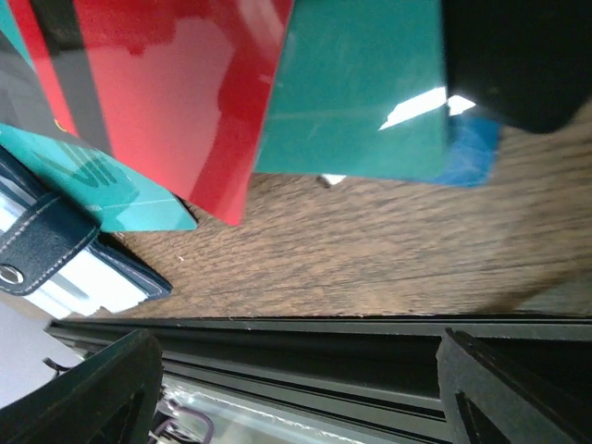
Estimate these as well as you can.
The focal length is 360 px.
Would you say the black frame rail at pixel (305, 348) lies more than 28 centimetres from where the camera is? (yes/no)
No.
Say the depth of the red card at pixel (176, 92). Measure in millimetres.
It's about 71 millimetres away.
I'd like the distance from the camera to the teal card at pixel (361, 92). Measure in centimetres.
Looks like 5.4 centimetres.
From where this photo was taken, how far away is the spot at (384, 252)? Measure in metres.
Somewhere near 0.082 metres.
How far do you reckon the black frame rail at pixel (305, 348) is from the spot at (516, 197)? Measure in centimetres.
13.7 centimetres
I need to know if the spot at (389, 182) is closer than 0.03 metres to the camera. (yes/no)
No.
